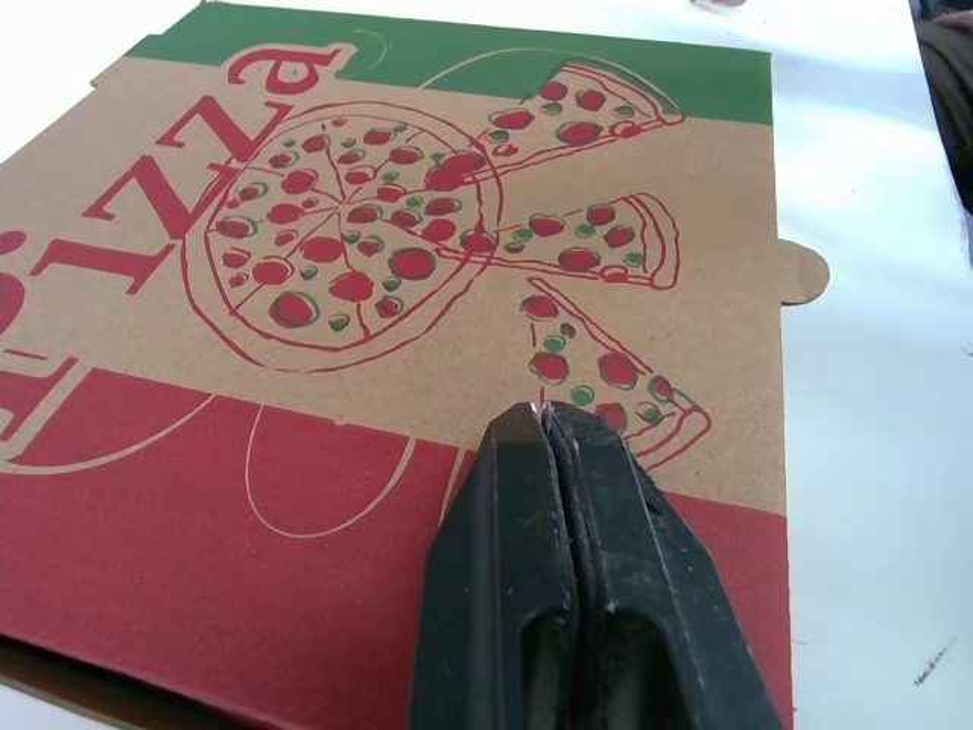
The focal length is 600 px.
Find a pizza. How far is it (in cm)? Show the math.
Location: (579, 364)
Edges: (530, 329), (680, 452)
Span in pixels = sqrt((680 - 530)^2 + (452 - 329)^2) = 194 px
Real span ≈ 3.8 cm
Depth = focal length * real span / span in pixels = 600 * 3.8 / 194 = 11.8 cm
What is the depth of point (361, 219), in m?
0.15
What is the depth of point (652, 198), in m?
0.15
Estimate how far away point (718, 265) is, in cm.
13.2
